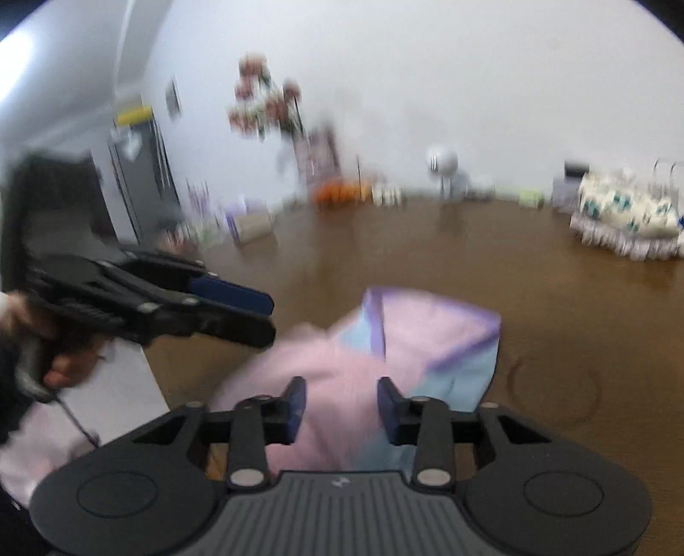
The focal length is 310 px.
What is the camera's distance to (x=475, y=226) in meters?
0.507

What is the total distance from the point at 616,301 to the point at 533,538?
1.078ft

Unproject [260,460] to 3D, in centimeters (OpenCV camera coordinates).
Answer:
(-1.9, 3.4, 6.4)

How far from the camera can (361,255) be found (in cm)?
48.2

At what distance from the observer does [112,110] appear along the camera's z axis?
2.454 m

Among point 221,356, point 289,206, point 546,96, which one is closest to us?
point 221,356

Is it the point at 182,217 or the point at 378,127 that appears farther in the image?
the point at 182,217

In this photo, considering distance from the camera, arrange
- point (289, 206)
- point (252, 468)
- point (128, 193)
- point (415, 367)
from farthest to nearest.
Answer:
1. point (128, 193)
2. point (289, 206)
3. point (415, 367)
4. point (252, 468)

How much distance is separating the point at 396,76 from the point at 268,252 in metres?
0.625

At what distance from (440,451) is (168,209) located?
3566 mm

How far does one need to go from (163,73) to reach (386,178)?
248.7 centimetres

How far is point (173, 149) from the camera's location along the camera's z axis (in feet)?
7.752

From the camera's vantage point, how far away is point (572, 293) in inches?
10.80

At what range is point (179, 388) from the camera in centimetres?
27.9

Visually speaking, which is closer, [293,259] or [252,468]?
[252,468]

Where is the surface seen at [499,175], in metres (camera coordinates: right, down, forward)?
(0.386, -0.332, 0.673)

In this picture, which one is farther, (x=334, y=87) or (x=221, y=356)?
(x=334, y=87)

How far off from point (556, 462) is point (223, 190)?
2215 mm

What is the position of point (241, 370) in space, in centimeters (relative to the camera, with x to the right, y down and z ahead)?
(-9.8, 5.9, 28.8)

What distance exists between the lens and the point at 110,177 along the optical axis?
2.712 m

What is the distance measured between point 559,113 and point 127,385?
2.494 meters

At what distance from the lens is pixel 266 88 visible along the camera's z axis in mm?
841

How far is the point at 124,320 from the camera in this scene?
0.412 ft
